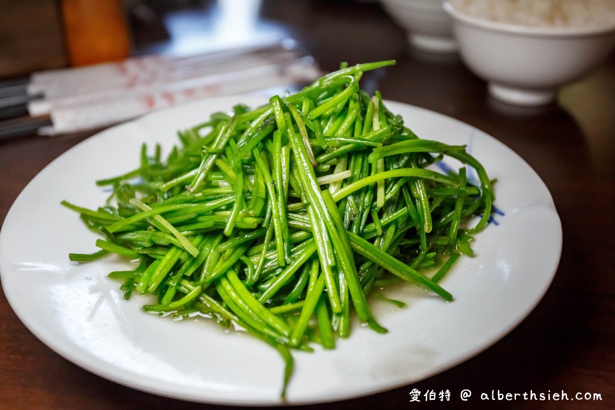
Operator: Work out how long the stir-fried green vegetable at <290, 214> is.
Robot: Somewhere around 20 centimetres.
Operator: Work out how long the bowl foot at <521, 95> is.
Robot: Somewhere around 5 centimetres.
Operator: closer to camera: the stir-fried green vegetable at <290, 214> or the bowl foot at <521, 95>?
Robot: The stir-fried green vegetable is closer to the camera.
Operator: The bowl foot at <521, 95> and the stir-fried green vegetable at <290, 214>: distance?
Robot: Around 27 centimetres.
